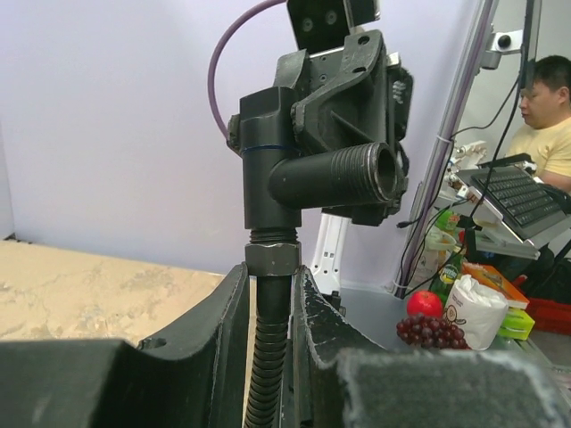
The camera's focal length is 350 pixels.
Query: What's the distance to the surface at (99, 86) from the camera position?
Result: It's 79.1cm away.
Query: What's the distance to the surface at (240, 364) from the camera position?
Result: It's 11.8cm away.
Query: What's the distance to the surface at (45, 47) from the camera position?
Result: It's 76.4cm away.
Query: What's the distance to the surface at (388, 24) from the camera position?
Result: It's 72.3cm away.
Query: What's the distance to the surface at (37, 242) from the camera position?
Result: It's 93.5cm away.
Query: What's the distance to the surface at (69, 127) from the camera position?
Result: It's 82.7cm away.
